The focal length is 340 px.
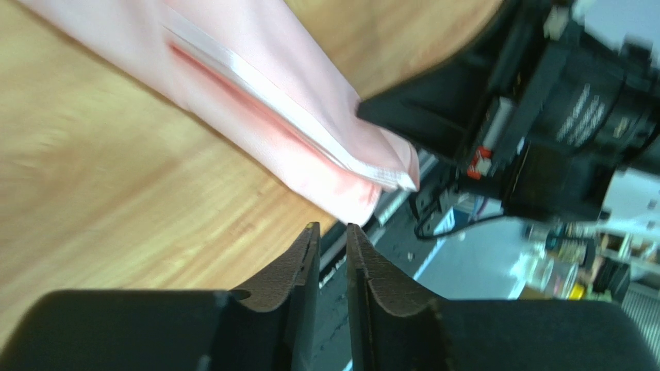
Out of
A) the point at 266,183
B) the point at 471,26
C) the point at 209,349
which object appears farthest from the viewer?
the point at 471,26

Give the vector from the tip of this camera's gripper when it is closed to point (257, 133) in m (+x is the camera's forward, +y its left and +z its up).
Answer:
(0.071, 0.050, 0.055)

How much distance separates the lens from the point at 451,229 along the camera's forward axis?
44.2cm

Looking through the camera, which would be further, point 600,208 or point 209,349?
point 600,208

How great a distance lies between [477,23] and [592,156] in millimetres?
264

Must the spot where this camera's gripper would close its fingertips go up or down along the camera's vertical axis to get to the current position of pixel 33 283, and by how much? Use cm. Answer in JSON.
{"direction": "down", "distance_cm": 2.7}

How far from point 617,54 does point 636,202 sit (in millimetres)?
192

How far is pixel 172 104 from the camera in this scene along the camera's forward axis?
7.26 inches

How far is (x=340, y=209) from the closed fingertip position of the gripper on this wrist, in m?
0.13

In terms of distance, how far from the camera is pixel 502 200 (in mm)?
363

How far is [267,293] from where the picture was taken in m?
0.07

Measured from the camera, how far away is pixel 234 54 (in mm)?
183

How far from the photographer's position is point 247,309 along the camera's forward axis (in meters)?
0.04

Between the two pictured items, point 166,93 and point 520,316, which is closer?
point 520,316

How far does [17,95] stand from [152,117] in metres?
0.05

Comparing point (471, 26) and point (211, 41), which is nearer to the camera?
point (211, 41)

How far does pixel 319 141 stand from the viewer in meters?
0.23

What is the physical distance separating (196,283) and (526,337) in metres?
0.23

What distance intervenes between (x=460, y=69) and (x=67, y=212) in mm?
224

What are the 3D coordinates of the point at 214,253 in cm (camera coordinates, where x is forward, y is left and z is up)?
(22.5, 8.1, -4.4)

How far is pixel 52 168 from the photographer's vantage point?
0.511ft

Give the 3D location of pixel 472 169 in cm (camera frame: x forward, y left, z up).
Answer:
(20.5, -8.4, 1.2)

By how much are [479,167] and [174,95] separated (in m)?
0.18

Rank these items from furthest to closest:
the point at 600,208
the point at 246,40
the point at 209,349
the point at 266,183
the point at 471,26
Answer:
the point at 471,26 → the point at 600,208 → the point at 266,183 → the point at 246,40 → the point at 209,349

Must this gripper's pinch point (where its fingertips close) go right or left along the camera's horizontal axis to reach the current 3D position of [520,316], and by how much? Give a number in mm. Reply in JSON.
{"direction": "right", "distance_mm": 19}

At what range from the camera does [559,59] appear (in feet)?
0.51

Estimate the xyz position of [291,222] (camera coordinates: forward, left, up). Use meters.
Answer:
(0.264, 0.034, -0.027)
